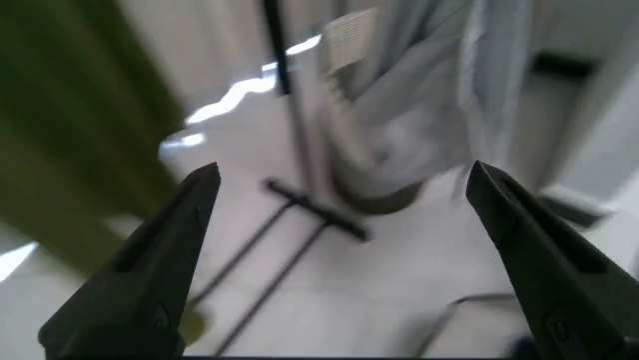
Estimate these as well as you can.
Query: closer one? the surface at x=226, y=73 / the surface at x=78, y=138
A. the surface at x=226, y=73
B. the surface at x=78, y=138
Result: B
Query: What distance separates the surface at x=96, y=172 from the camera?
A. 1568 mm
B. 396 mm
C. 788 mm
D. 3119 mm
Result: B
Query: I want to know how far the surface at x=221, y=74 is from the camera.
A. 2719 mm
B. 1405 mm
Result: B
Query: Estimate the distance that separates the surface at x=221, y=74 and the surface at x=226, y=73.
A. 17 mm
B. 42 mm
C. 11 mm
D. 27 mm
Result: D
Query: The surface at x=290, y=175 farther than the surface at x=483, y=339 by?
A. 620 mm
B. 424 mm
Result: A
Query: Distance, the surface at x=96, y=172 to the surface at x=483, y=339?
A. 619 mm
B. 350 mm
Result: A
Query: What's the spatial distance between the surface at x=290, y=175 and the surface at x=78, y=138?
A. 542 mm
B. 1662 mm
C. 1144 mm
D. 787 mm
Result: D
